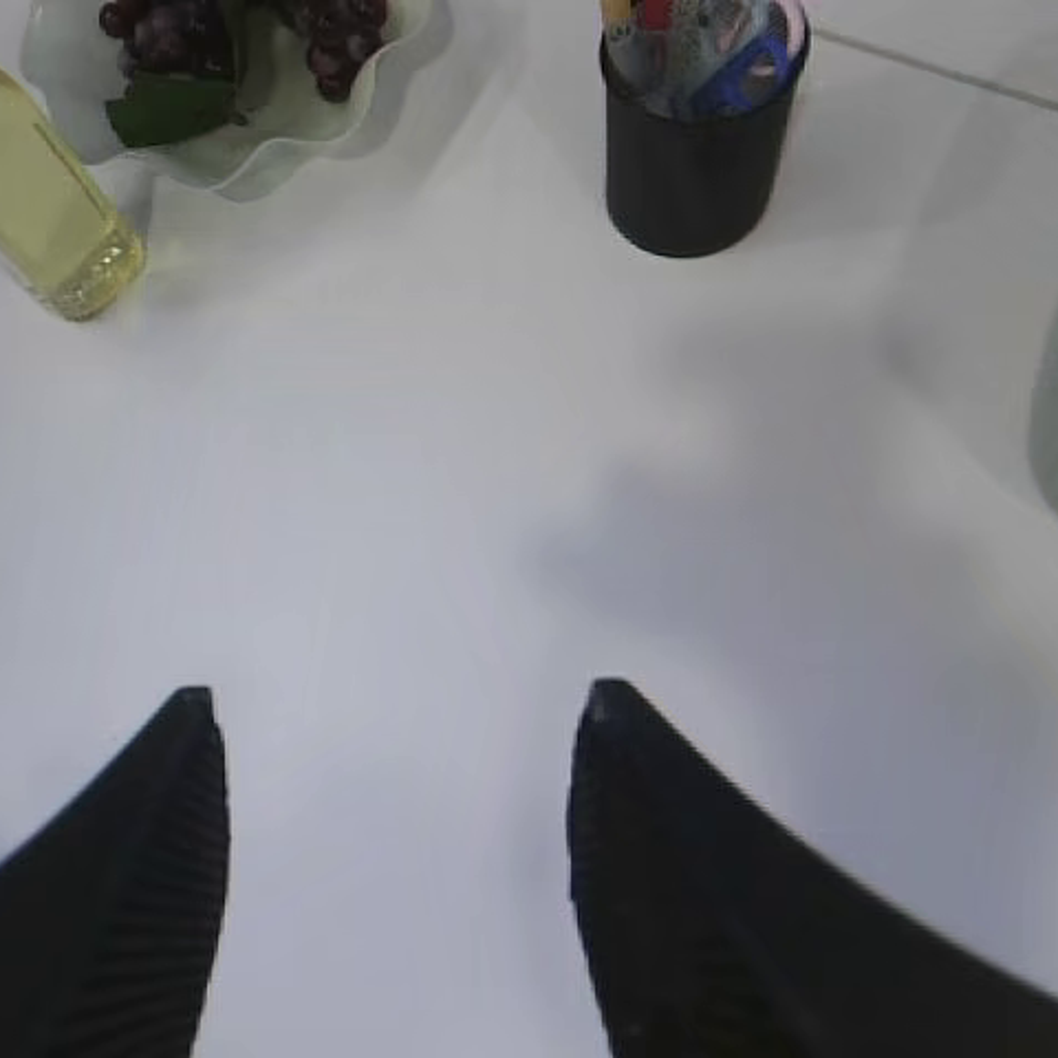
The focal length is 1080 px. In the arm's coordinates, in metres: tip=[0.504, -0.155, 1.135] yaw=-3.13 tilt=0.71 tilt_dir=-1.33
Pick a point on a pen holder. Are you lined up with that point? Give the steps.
Pen holder: pixel (691, 186)
Where the gripper would land if lowered vertically: (542, 760)
Gap right in the image ≈ 0.078 m
Gap up in the image ≈ 0.239 m
Image right, in the arm's axes = (cos(yaw), sin(yaw)) = (cos(-3.13), sin(-3.13)) = (-1.000, -0.012)
Image up, in the arm's axes = (-sin(yaw), cos(yaw)) = (0.012, -1.000)
Move = gap right · image right + gap up · image up = 0.078 · (-1.000, -0.012) + 0.239 · (0.012, -1.000) = (-0.075, -0.240) m
New position = tip + move = (0.504, -0.155) + (-0.075, -0.240) = (0.429, -0.395) m
Distance to move = √((-0.075)² + (-0.240)²) = 0.251 m
Lined up (within 0.02 m)? 0.251 ≥ 0.02, so no
